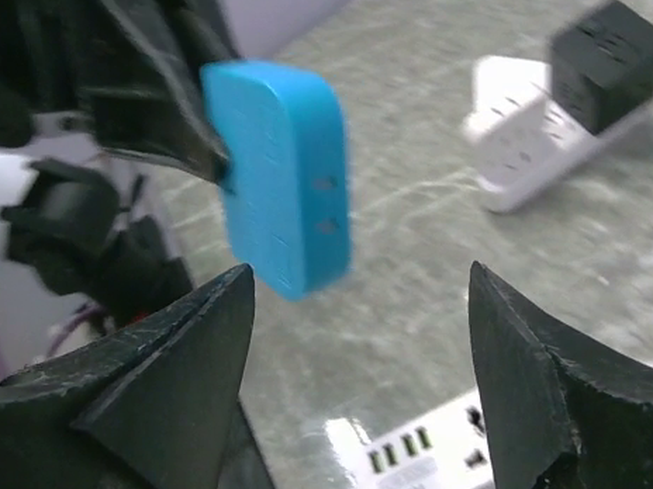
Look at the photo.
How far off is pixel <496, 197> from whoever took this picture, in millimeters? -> 399 mm
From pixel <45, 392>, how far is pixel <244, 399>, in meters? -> 0.377 m
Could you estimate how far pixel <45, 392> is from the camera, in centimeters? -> 6.8 cm
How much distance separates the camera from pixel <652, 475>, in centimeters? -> 5.1 cm
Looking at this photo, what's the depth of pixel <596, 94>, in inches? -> 13.5 in
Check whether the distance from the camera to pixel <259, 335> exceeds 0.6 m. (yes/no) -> no
